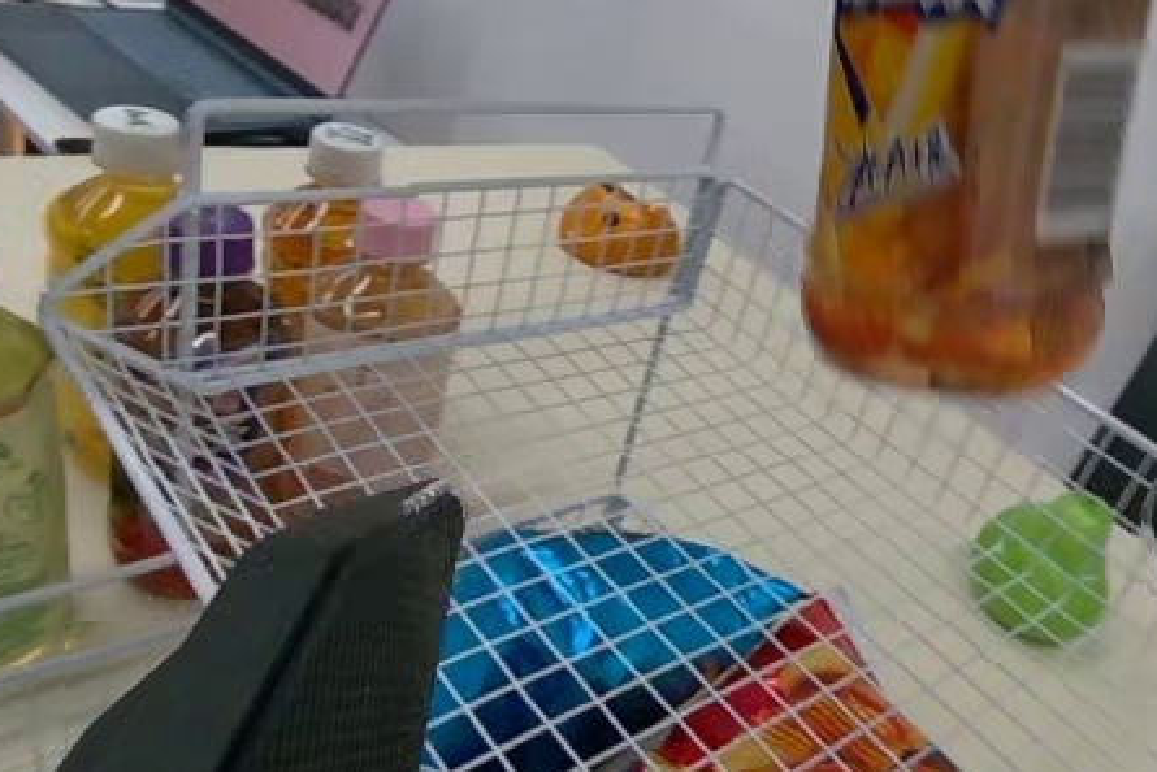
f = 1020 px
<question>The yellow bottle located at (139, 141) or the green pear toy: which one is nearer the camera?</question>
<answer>The yellow bottle.</answer>
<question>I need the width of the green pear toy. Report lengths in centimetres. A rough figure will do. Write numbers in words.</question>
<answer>Seven centimetres.</answer>
